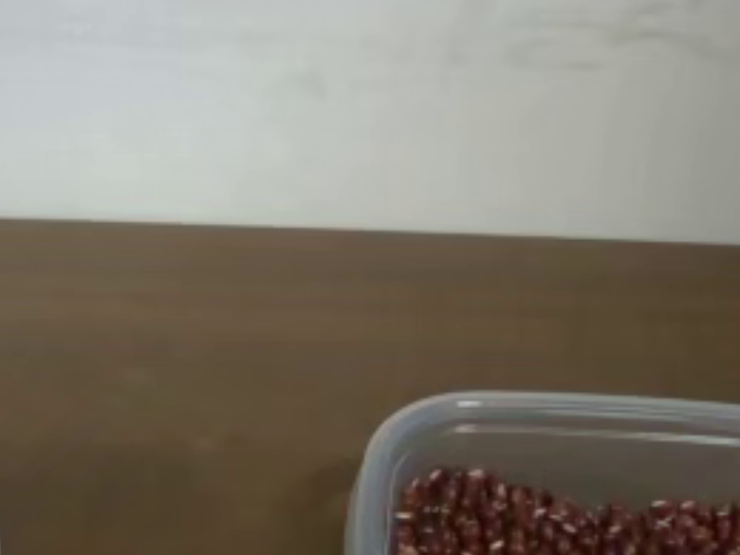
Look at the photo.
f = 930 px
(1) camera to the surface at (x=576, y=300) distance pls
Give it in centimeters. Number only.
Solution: 54.4
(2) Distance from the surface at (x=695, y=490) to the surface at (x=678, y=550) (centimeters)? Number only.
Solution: 2.9
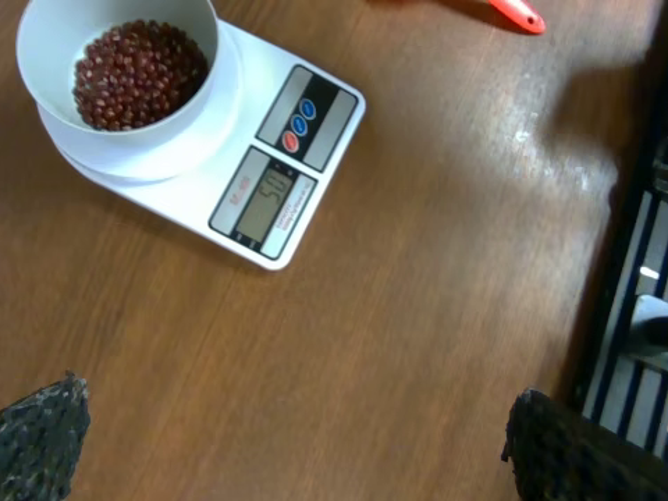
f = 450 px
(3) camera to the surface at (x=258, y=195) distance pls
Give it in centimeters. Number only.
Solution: 32.1
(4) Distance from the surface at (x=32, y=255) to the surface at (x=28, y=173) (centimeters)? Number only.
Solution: 6.4
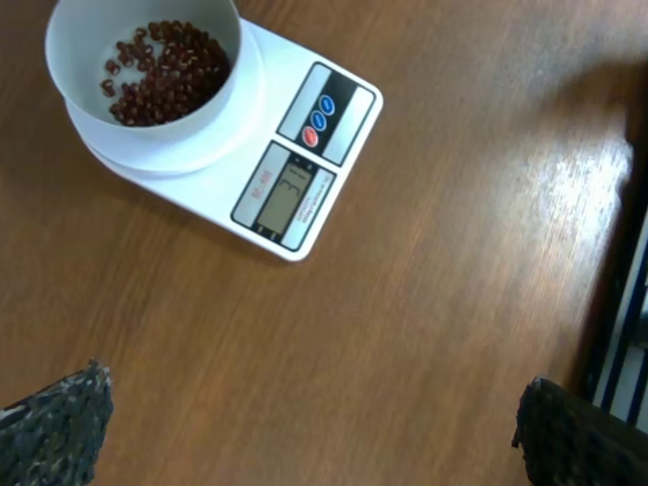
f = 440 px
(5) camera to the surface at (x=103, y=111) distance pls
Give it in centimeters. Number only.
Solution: 29.9
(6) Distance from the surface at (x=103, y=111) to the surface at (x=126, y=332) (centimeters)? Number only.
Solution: 15.8
